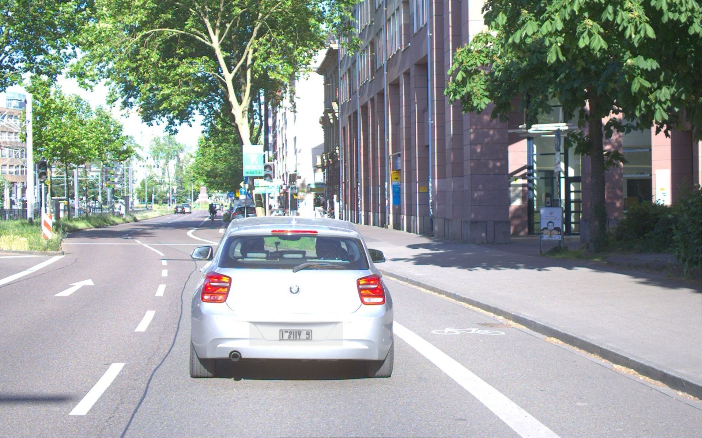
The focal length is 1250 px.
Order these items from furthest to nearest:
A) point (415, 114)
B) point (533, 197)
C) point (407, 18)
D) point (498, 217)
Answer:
point (407, 18) → point (415, 114) → point (533, 197) → point (498, 217)

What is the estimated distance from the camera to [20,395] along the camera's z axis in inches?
396

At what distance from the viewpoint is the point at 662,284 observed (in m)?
20.4

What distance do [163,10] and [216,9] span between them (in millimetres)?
3762

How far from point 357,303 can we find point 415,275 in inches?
625

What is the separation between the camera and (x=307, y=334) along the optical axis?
996 centimetres

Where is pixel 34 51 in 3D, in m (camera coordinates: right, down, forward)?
(-11.43, -5.91, 45.57)

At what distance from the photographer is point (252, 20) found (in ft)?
228

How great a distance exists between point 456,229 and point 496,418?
1555 inches

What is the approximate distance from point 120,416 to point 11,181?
1669 inches

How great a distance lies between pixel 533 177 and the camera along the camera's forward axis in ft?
158

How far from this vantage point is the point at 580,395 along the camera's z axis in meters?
10.2

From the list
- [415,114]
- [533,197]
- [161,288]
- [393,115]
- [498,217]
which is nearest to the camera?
[161,288]

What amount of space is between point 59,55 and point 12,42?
161 centimetres

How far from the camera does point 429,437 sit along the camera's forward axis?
839cm

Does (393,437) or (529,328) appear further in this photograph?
(529,328)

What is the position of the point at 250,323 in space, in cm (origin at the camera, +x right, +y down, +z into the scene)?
(-78, 87, 1001)

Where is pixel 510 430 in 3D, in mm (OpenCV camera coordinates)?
(1124, 1492, 8705)

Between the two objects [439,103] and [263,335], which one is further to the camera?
[439,103]

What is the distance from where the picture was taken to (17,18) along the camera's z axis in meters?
44.5

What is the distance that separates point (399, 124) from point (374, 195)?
15.3m

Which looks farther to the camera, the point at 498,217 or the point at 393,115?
the point at 393,115

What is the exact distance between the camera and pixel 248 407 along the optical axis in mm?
9493
